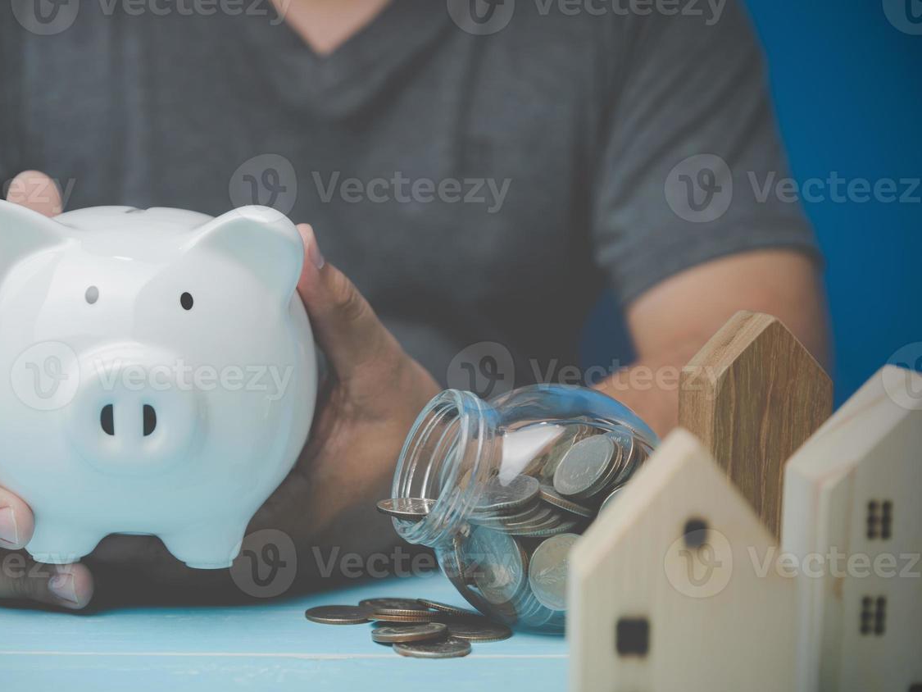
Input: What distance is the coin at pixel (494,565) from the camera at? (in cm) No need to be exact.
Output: That's 53 centimetres.
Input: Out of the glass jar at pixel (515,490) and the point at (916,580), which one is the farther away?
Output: The glass jar at pixel (515,490) is further.
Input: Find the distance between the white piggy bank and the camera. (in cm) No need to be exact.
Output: Maybe 49 centimetres.
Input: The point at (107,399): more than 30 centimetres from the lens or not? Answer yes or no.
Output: yes
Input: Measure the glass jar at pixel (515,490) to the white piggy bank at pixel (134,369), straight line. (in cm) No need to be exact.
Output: approx 13 centimetres
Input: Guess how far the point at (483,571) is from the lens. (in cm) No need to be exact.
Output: Roughly 54 centimetres.
